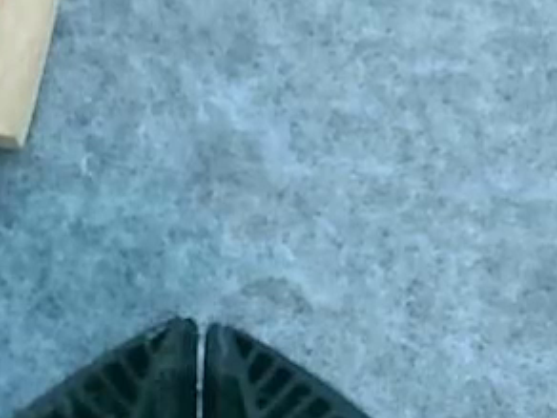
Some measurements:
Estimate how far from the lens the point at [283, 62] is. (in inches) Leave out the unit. 6.0
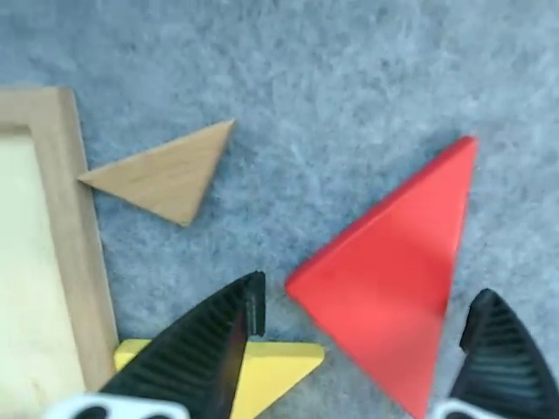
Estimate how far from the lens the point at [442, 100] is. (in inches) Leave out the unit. 4.2
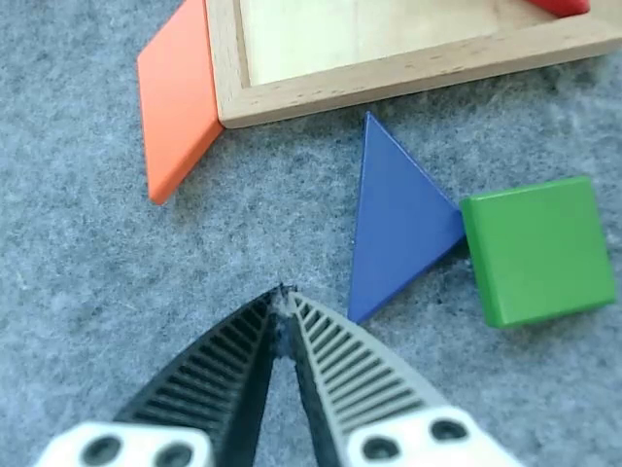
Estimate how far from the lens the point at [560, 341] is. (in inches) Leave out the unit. 4.8
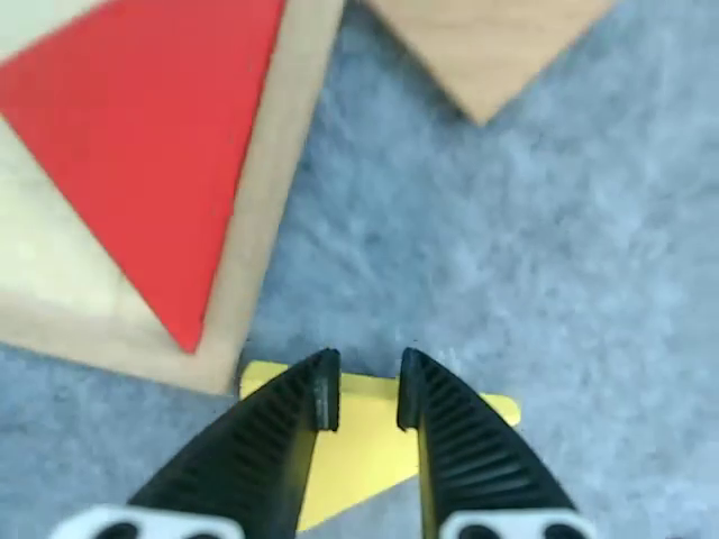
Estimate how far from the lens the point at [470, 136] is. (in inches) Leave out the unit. 4.1
